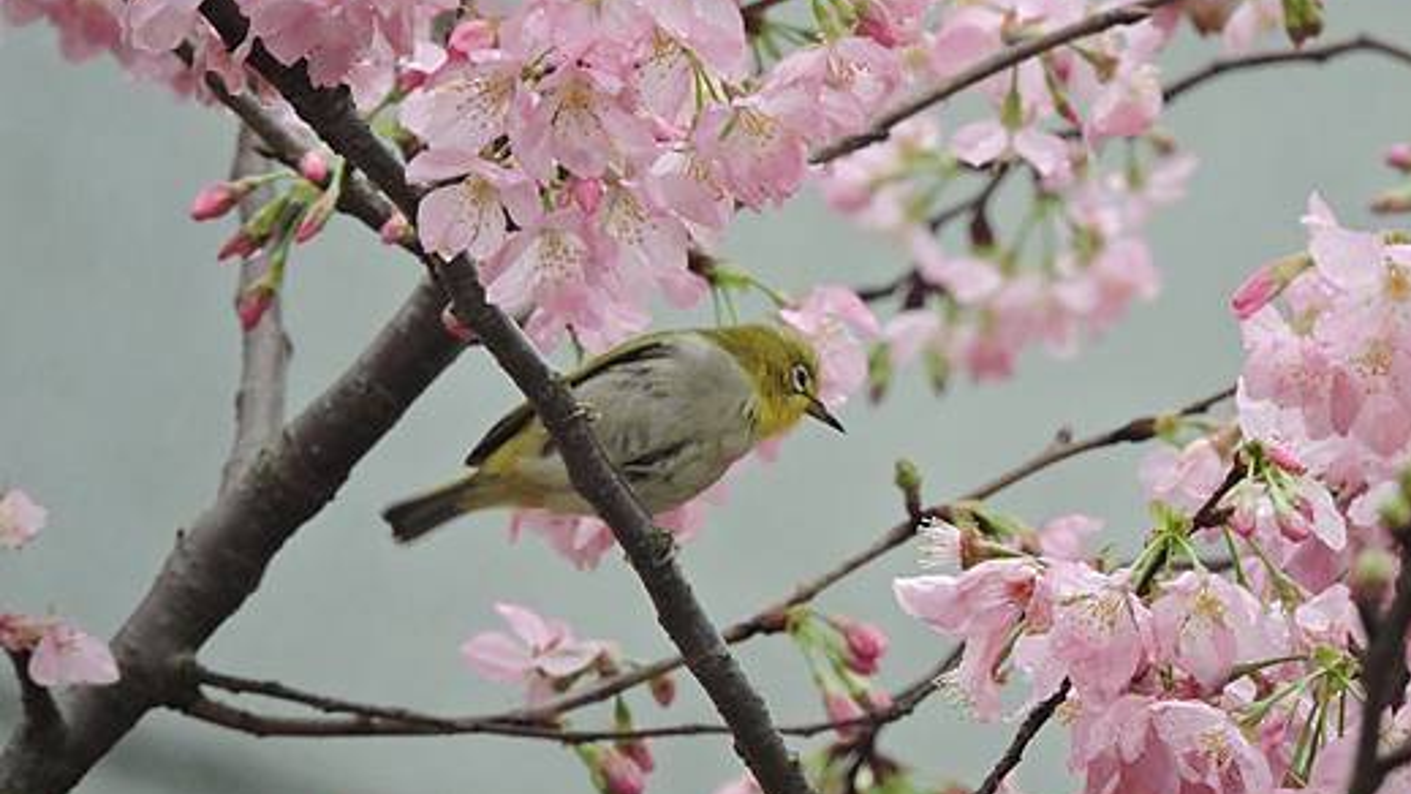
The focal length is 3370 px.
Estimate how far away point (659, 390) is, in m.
0.811
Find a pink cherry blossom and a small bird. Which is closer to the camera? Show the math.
Pink cherry blossom: at (974, 618), depth ≈ 63.4 cm
Small bird: at (645, 422), depth ≈ 80.4 cm
Compare the depths: 63.4 < 80.4
Answer: pink cherry blossom
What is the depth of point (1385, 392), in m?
0.645
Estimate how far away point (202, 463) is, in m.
1.205
